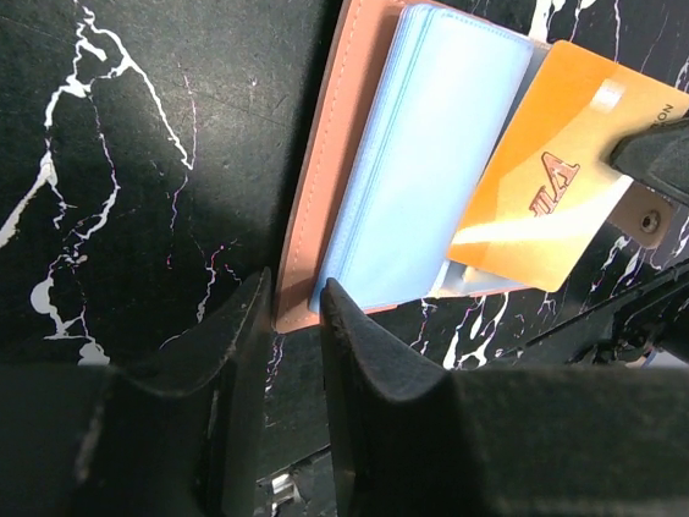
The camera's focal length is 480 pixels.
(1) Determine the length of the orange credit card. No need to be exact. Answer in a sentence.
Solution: In real life, the orange credit card is about 8 centimeters long.
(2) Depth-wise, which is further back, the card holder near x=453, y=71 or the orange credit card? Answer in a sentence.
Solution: Of the two, the card holder near x=453, y=71 and the orange credit card, the farther is the orange credit card.
